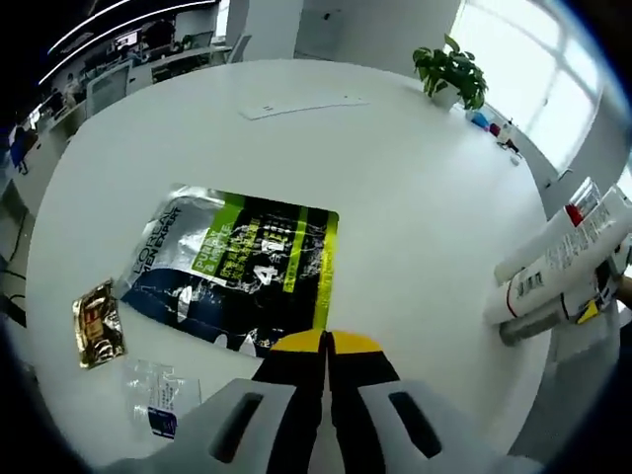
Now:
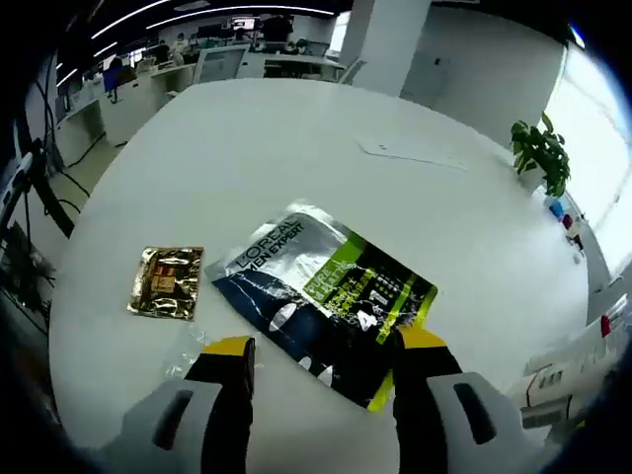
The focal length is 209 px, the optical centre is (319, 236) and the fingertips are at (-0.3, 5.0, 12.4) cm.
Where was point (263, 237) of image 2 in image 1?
[148, 236]
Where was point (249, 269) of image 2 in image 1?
[144, 271]
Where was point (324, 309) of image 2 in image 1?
[219, 279]
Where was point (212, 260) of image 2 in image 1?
[116, 280]
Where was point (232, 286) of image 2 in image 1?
[138, 296]
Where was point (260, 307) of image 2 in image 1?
[166, 303]
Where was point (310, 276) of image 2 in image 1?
[196, 253]
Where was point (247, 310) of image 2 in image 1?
[156, 311]
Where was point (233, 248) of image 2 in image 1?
[129, 259]
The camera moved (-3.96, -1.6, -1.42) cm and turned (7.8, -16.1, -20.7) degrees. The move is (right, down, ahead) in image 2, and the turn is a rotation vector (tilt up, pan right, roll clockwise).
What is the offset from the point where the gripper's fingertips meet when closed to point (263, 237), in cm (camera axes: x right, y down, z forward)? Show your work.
Match in image 1: (148, 236)
Lens distortion: too large to triangulate
Estimated depth ~ 16.4 cm
Right of the camera ~ -4.6 cm
Down from the camera ~ 0.1 cm
Offset = (right, down, depth) - fingertips = (-4.6, 0.1, 16.4) - (-0.3, 5.0, 12.4) = (-4.3, -4.9, 4.0) cm
Between the fingers? no
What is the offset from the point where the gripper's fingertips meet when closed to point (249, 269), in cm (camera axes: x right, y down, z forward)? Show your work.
Match in image 1: (144, 271)
Lens distortion: too large to triangulate
Estimated depth ~ 14.5 cm
Right of the camera ~ -5.1 cm
Down from the camera ~ 2.4 cm
Offset = (right, down, depth) - fingertips = (-5.1, 2.4, 14.5) - (-0.3, 5.0, 12.4) = (-4.8, -2.6, 2.1) cm
Between the fingers? no
